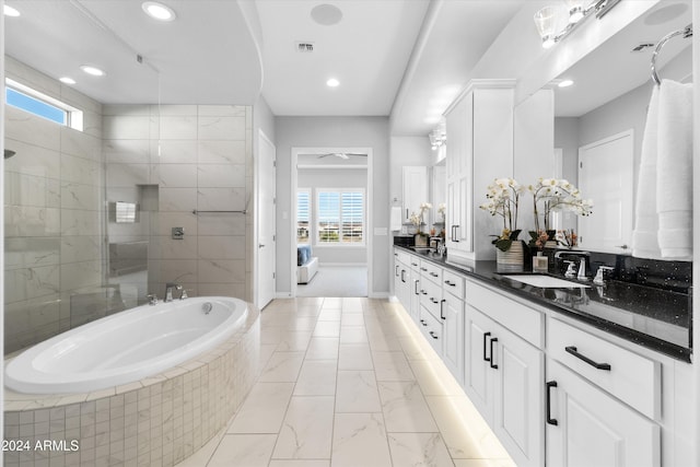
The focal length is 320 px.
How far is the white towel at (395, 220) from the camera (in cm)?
462.1
